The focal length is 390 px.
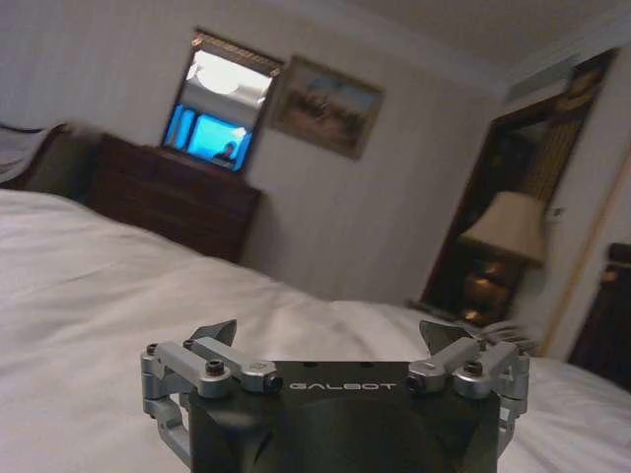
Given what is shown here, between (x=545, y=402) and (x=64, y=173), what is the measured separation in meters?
2.950

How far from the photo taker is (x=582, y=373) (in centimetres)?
128.4

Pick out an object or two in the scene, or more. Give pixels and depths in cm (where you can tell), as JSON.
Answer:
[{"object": "lamp", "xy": [503, 232], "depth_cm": 190.9}, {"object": "mirror", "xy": [222, 103]}, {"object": "dark dresser", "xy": [173, 192], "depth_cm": 265.8}]

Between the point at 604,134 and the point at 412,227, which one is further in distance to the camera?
the point at 412,227

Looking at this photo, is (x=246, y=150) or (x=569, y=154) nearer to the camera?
(x=569, y=154)

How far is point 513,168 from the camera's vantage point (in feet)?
9.947

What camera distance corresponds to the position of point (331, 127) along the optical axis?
10.349 feet

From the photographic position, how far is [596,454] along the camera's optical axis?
53.1cm

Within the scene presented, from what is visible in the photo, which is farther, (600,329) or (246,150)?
(246,150)

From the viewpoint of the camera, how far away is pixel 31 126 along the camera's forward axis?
2993 mm

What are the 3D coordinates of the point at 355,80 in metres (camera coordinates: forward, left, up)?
(3.126, -0.355, 1.290)

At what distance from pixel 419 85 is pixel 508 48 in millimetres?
673

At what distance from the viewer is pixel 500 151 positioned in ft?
10.174

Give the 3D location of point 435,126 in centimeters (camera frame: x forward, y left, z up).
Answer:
(321.2, -103.1, 93.8)

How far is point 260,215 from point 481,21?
2.131 m

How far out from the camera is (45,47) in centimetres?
294.0

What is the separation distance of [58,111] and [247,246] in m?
1.816

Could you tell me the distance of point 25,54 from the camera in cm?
293.4
